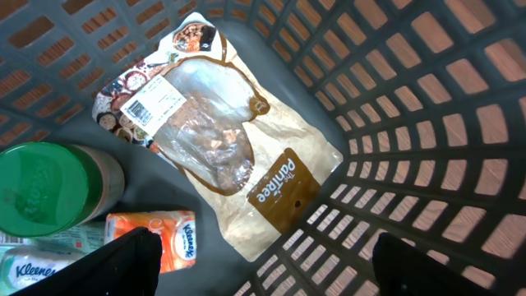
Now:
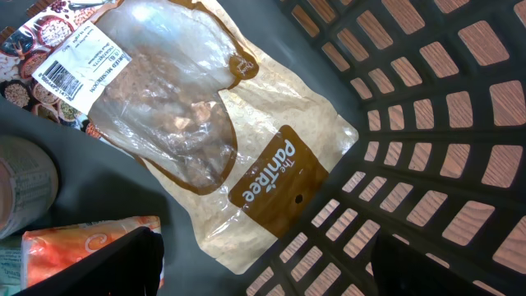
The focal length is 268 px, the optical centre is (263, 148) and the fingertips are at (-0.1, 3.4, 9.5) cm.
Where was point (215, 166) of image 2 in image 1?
[237, 175]
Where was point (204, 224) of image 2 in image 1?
[227, 219]
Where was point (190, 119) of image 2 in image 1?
[221, 141]
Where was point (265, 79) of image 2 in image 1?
[274, 115]
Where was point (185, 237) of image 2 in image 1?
[211, 229]
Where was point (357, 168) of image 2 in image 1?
[342, 181]
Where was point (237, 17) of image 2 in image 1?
[256, 72]
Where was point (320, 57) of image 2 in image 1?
[314, 100]
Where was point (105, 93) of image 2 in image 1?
[167, 122]
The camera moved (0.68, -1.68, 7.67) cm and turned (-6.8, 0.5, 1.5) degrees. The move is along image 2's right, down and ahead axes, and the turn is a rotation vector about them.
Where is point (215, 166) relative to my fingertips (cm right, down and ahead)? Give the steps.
In image 1: (237, 175)
Lens distortion: small
With the camera's turn undone = (237, 175) rotated by (6.8, -0.5, -1.5) degrees = (235, 144)
Parallax in y = 144 - 166 = -22 px
Pixels from centre = 144 - 148 = -4 px
Depth = (focal length · move down - pixels from centre · move ahead) / parallax = (268 · (-1.68) - (-4) · 7.67) / (-22) = (-450.24 - (-30.68)) / (-22) = -419.56 / (-22) = 19.1 cm
Right of the camera = (x - centre x) · depth / focal length = (215 - 263) · 19.1 / 268 = -3.4 cm
Down from the camera = (y - centre y) · depth / focal length = (166 - 148) · 19.1 / 268 = 1.3 cm
Offset = (right, down, depth) - fingertips = (-3.4, 1.3, 19.1) - (-0.1, 3.4, 9.5) = (-3.3, -2.1, 9.6) cm
Between the fingers? no
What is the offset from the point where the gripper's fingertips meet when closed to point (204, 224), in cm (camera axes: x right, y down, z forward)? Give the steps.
In image 1: (227, 219)
Lens distortion: small
With the camera's turn undone = (227, 219) rotated by (6.8, -0.5, -1.5) degrees = (227, 187)
Parallax in y = 187 - 224 = -37 px
Pixels from centre = 187 - 148 = 39 px
Depth = (focal length · move down - pixels from centre · move ahead) / parallax = (268 · (-1.68) - 39 · 7.67) / (-37) = (-450.24 - 299.13) / (-37) = -749.37 / (-37) = 20.3 cm
Right of the camera = (x - centre x) · depth / focal length = (204 - 263) · 20.3 / 268 = -4.5 cm
Down from the camera = (y - centre y) · depth / focal length = (224 - 148) · 20.3 / 268 = 5.8 cm
Offset = (right, down, depth) - fingertips = (-4.5, 5.8, 20.3) - (-0.1, 3.4, 9.5) = (-4.4, 2.4, 10.8) cm
Between the fingers? no
